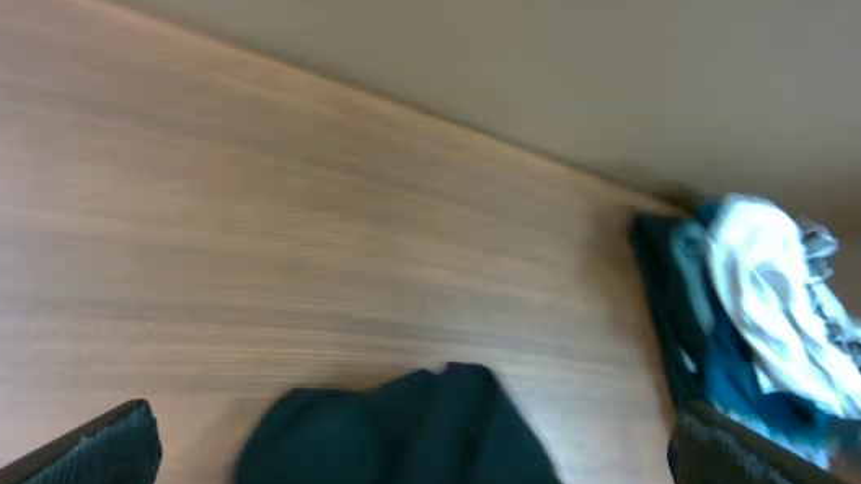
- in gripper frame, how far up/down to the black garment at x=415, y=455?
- For the arm to point straight at the black garment at x=415, y=455, its up/down shift in the gripper's own frame is 7.3 in down.
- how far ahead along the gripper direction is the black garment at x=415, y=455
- Depth-wise, along the approach, the black garment at x=415, y=455 lies in front of the fingers by 6.2 in.
